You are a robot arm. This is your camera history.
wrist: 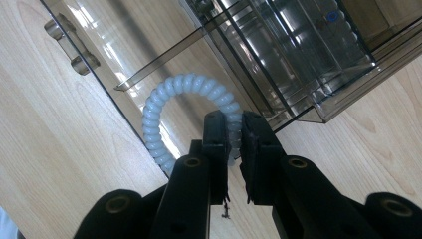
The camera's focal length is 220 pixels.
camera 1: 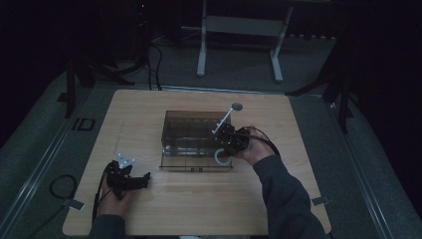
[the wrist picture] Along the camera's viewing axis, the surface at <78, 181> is 21.0 cm out.
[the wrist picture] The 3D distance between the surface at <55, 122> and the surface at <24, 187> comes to 7.0 cm.
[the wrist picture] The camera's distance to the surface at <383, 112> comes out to 22.8 cm.
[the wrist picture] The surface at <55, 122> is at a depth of 20.6 cm.
